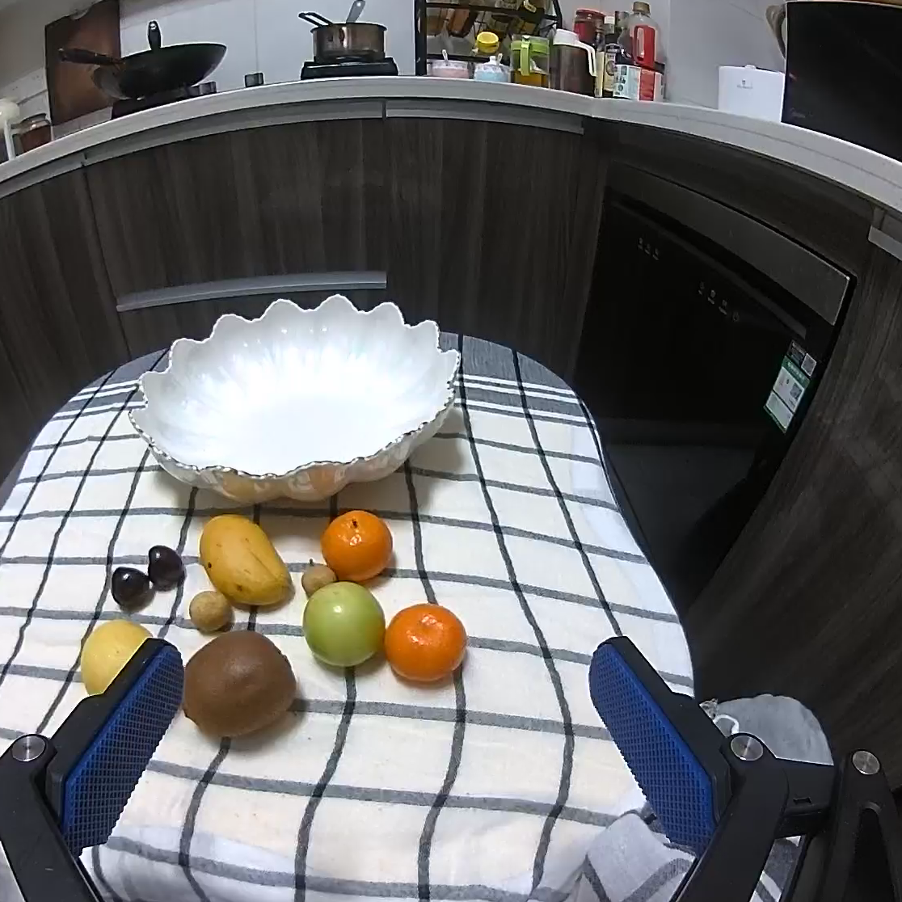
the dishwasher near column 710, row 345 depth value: 493 mm
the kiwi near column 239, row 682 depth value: 228 mm
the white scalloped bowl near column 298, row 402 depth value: 477 mm
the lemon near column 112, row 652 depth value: 230 mm
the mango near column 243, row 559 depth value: 307 mm
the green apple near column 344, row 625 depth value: 264 mm
